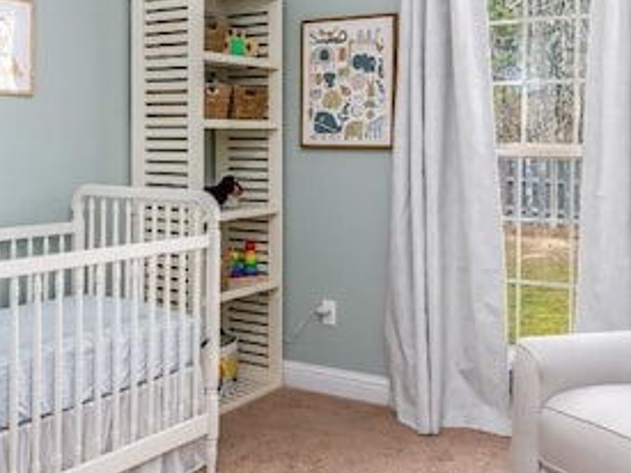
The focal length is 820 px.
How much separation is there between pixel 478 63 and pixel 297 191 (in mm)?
1039

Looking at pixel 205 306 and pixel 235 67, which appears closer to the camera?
pixel 205 306

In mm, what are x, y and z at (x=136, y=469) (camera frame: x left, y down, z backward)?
(553, 712, -2630)

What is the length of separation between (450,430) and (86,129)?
1.87 meters

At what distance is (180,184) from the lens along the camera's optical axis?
3.34 meters

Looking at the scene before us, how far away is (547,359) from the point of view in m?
2.29

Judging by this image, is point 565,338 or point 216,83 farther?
point 216,83

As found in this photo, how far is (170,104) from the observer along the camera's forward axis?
3.33 m

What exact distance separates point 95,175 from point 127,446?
1.22m

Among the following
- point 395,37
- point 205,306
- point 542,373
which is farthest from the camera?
point 395,37

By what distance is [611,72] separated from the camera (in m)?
2.84

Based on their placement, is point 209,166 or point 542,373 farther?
point 209,166

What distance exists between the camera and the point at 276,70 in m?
3.65

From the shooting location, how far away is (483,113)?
3162 millimetres

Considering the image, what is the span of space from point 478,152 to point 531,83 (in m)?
0.41

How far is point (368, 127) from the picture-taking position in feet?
11.5

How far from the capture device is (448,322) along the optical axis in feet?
10.9

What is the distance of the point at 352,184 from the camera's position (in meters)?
3.59

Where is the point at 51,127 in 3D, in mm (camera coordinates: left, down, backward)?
(1008, -422, -3116)

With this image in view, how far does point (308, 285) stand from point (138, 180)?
0.90 meters

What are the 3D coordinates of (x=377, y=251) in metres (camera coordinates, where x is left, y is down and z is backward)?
(-0.27, 0.06, -3.56)

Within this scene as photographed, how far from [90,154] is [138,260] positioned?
0.90m

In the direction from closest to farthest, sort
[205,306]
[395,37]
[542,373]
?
1. [542,373]
2. [205,306]
3. [395,37]
